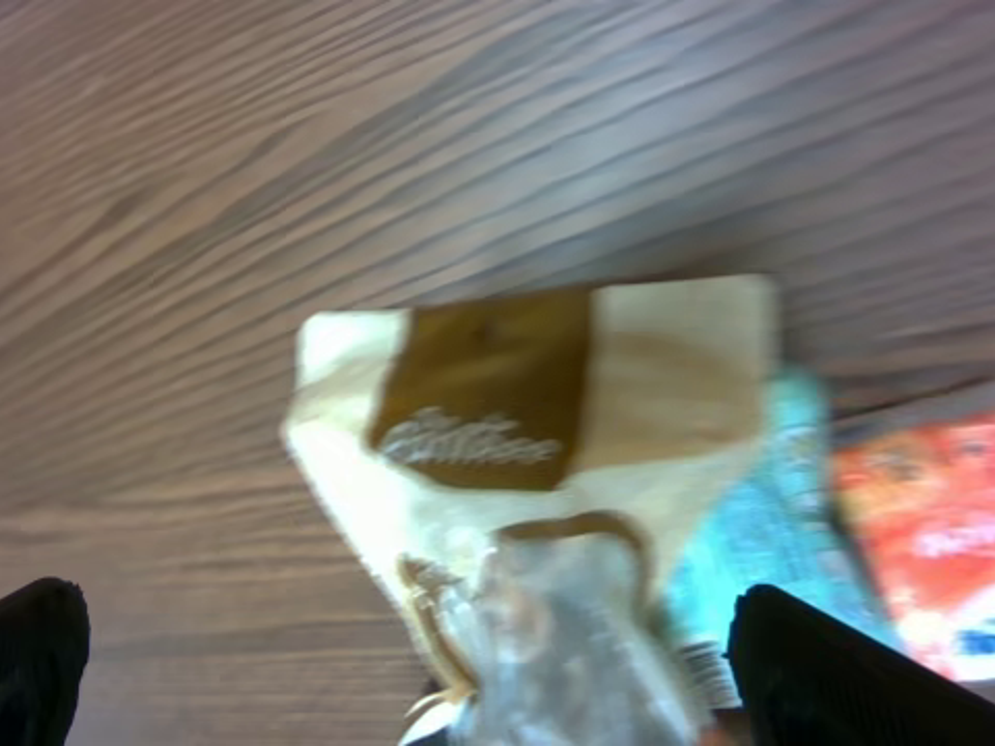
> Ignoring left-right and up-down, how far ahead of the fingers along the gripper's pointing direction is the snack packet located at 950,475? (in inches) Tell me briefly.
Around 3.0 inches forward.
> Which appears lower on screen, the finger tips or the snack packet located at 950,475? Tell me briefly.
The finger tips are lower in the photo.
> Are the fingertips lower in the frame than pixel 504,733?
No.
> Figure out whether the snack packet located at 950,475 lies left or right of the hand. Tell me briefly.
Right, as far as I can tell.
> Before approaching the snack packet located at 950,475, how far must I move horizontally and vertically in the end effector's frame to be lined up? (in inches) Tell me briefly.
The gripper should go 5.5 inches right and 1.0 inches down.
